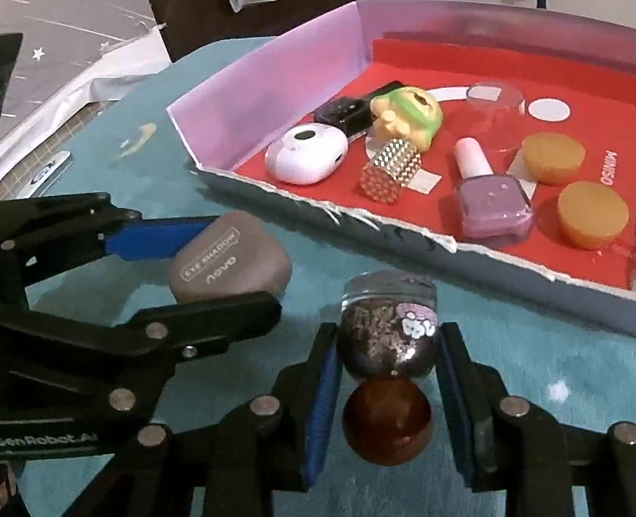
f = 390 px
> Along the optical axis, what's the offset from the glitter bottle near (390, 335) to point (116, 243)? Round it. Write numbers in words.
Two inches.
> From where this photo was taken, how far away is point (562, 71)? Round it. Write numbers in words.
Nine inches.
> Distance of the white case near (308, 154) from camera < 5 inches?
No.
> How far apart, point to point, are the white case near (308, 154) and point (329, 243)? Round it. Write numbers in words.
Two inches.
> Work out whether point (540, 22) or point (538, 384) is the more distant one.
Point (540, 22).
